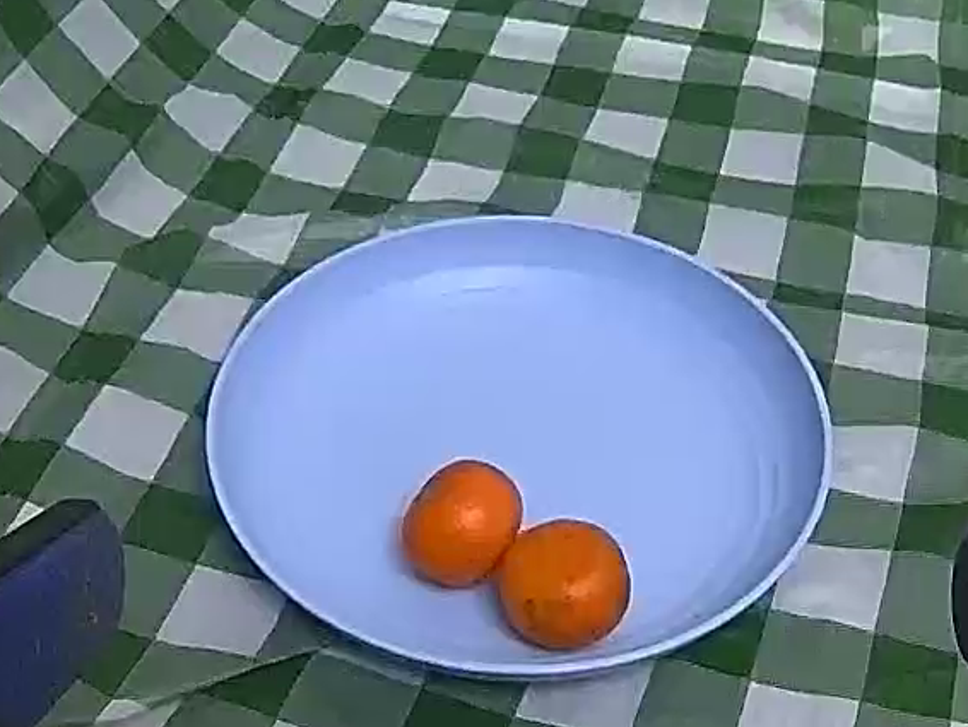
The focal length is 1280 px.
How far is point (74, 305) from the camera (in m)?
0.464
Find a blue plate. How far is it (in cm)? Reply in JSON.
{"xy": [551, 322], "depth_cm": 46.9}
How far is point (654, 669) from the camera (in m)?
0.357
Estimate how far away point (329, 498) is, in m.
0.400
